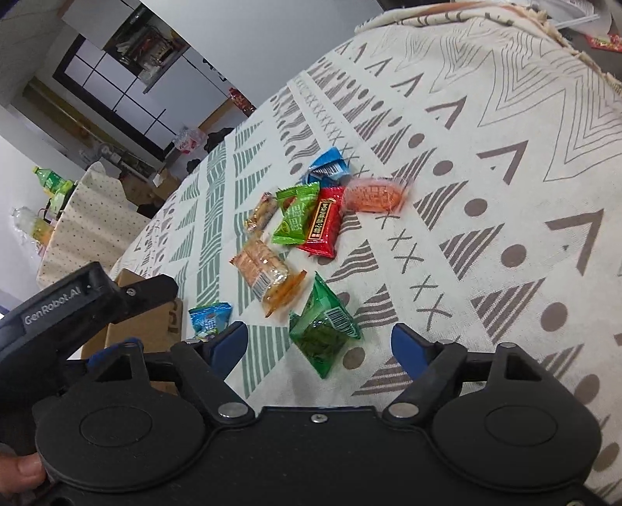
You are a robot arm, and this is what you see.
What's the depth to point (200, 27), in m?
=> 0.960 m
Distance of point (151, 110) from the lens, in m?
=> 2.510 m
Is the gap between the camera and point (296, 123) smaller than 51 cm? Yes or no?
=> yes
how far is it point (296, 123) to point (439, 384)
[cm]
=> 40.6 cm
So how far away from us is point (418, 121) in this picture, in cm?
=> 24.6 cm
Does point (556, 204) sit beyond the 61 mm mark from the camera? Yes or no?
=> yes
